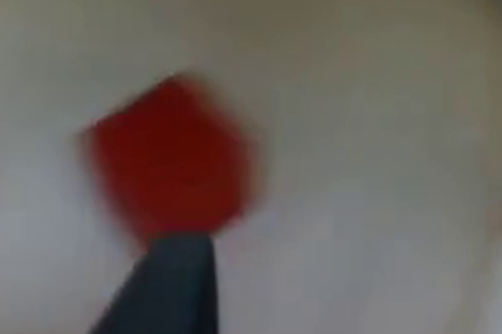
Input: Before I do anything, I need to know how wide the red block located at 167,156 is.
A: 61 mm
B: 37 mm
C: 23 mm
D: 14 mm
Output: A
Input: Find the depth of the red block located at 167,156.
A: 741 mm
B: 1141 mm
C: 481 mm
D: 312 mm
Output: C
